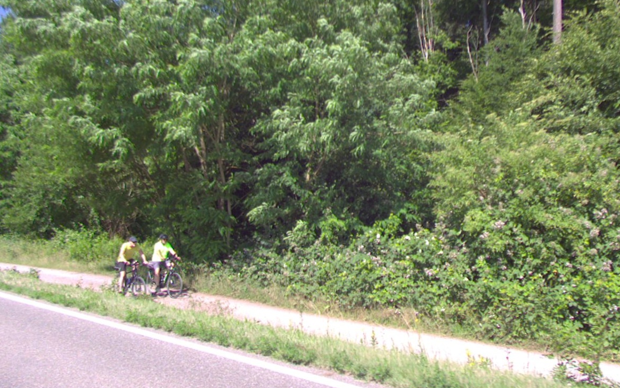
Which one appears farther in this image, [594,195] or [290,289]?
[290,289]

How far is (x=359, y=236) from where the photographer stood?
53.1 ft

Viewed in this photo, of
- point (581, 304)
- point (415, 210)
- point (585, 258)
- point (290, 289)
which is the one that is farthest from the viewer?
point (415, 210)

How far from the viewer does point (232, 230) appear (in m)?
18.4

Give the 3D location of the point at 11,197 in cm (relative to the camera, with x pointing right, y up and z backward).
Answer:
(-1748, -22, -3238)

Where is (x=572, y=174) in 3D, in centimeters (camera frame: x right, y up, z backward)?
(595, 43, -1170)

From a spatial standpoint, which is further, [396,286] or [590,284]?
[396,286]

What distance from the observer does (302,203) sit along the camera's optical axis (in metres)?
16.9

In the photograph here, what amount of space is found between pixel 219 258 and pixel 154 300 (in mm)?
3209

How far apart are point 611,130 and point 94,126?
1362 centimetres

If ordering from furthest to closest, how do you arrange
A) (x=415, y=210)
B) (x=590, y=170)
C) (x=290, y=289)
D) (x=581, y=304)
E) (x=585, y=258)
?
(x=415, y=210) > (x=290, y=289) > (x=590, y=170) > (x=585, y=258) > (x=581, y=304)

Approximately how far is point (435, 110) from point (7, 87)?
30.6m

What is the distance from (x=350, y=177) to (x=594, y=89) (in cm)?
760

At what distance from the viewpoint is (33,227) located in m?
32.2

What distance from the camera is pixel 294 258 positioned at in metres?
16.3

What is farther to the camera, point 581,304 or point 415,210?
point 415,210

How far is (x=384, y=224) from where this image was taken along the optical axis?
629 inches

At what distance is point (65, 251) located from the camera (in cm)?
2885

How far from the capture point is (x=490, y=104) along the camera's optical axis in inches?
1095

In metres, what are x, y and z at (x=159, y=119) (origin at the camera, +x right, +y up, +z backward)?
(-4.49, 2.18, -16.33)

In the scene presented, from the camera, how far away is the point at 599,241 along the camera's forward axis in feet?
37.2

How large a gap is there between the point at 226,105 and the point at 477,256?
26.2 feet

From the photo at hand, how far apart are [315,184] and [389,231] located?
2768 mm
